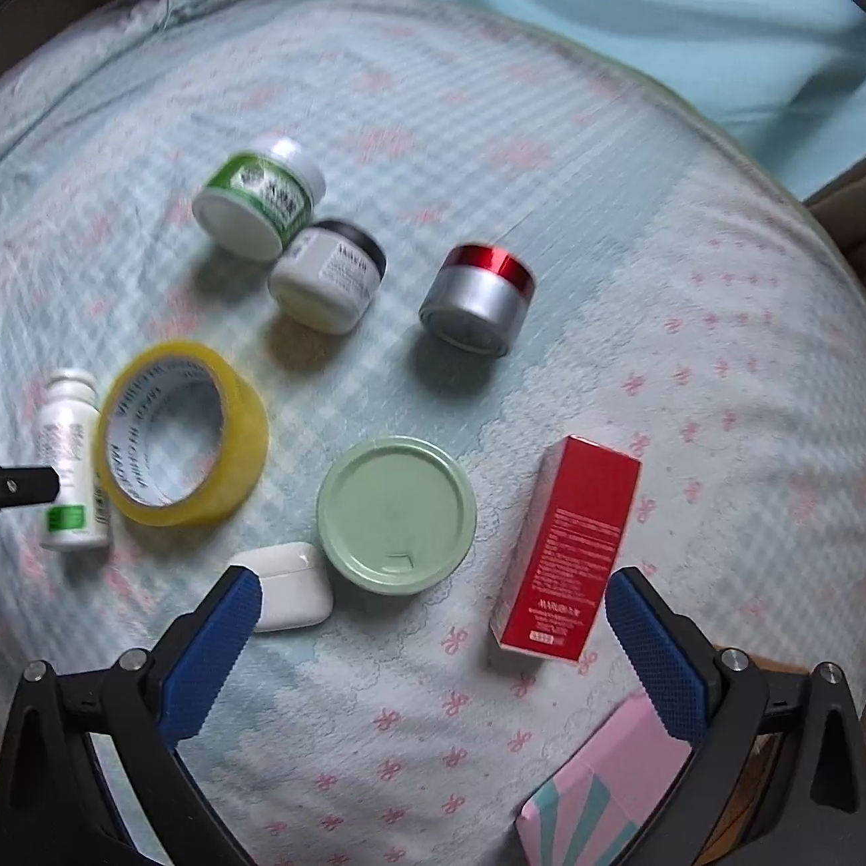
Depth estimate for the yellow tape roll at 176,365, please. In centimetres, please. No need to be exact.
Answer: The yellow tape roll at 176,365 sits 19 centimetres from the camera.
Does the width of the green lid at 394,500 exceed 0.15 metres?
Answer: no
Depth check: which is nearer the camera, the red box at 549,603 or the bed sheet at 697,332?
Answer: Comparing how far the red box at 549,603 and the bed sheet at 697,332 are from the camera, the nearer is the red box.
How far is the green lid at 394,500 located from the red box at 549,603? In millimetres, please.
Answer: Going straight from the green lid at 394,500 to the red box at 549,603 covers 85 millimetres.
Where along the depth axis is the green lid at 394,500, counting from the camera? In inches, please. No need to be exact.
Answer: The green lid at 394,500 lies at roughly 7 inches from the camera.
